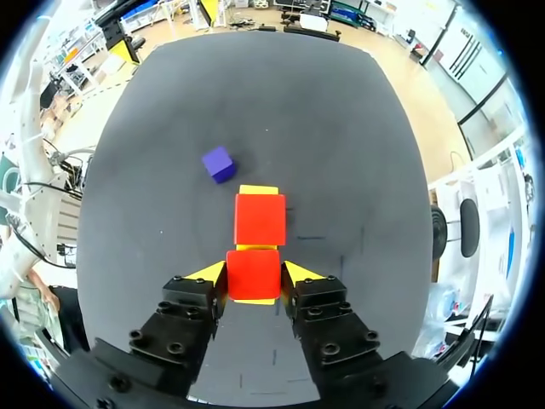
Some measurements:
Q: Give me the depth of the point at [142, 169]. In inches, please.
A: 9.3 inches
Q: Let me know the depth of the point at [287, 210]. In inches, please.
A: 8.9 inches
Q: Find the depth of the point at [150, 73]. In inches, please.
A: 11.8 inches
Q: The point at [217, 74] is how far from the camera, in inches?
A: 11.3 inches
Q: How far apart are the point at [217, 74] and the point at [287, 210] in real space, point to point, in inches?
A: 11.5 inches
